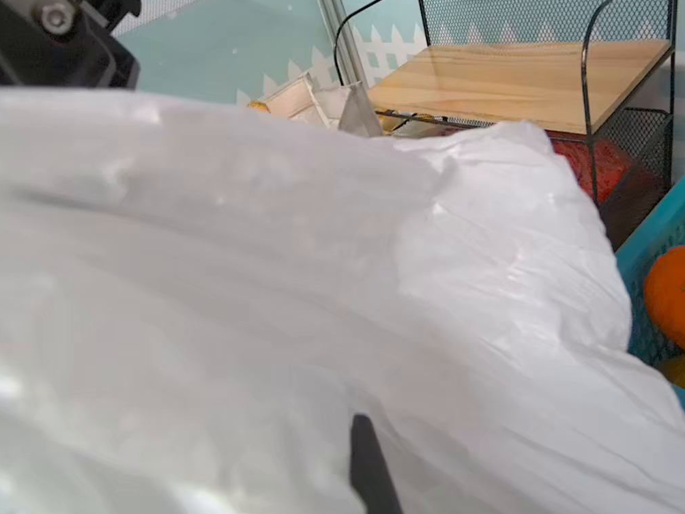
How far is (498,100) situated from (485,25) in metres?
0.276

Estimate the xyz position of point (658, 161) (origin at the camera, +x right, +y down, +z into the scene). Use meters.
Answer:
(0.324, -0.093, 0.457)

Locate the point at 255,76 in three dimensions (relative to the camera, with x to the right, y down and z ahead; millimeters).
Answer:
(-166, -323, 838)

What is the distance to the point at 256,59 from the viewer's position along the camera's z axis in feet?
2.707

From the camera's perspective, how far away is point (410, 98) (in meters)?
0.493

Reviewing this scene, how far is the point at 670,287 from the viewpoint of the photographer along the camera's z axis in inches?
11.64

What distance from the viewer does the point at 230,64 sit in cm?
80.2

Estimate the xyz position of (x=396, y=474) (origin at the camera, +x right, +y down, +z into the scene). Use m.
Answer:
(0.011, 0.041, 0.101)

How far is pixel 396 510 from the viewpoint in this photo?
74 millimetres

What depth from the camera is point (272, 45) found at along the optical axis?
32.71 inches

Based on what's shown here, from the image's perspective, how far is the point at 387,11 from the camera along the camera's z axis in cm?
76.3

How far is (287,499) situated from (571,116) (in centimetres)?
36.9

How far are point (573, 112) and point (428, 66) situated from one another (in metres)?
0.229

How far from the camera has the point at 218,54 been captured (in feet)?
2.573

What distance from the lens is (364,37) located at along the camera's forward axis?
86.0 centimetres
